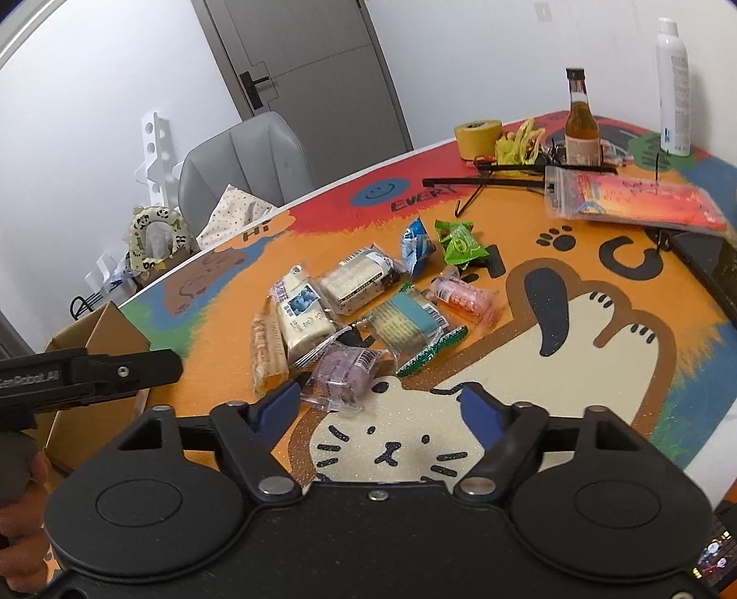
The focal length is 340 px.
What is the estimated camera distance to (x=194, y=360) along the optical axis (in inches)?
13.54

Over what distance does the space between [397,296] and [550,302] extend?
0.412ft

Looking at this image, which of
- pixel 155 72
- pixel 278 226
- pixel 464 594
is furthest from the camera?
pixel 155 72

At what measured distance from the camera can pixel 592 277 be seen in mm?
256

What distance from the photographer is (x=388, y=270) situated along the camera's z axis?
0.317m

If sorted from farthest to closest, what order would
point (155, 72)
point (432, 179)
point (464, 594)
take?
1. point (155, 72)
2. point (432, 179)
3. point (464, 594)

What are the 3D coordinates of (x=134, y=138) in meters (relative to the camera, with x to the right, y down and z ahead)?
(-1.386, -0.951, 1.433)

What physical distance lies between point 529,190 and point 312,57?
1773 millimetres

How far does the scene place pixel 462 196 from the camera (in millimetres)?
424

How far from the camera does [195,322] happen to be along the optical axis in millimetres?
403

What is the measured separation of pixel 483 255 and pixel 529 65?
32.13 inches

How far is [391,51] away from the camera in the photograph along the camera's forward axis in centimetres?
149.5

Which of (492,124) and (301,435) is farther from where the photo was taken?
(492,124)

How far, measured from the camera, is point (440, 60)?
113.9 centimetres

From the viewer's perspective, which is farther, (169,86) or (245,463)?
(169,86)

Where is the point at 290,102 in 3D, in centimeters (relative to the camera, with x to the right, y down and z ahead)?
(-48.7, -113.7, 165.5)

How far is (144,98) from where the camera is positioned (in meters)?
1.337

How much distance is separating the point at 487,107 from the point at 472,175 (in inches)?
32.12

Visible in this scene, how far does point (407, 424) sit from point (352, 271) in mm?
158

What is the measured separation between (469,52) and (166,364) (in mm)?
1277

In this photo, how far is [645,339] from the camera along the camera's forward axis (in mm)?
196

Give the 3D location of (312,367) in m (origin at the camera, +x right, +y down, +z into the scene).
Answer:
(-0.051, 0.050, 0.266)

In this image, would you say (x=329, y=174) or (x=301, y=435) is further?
(x=329, y=174)
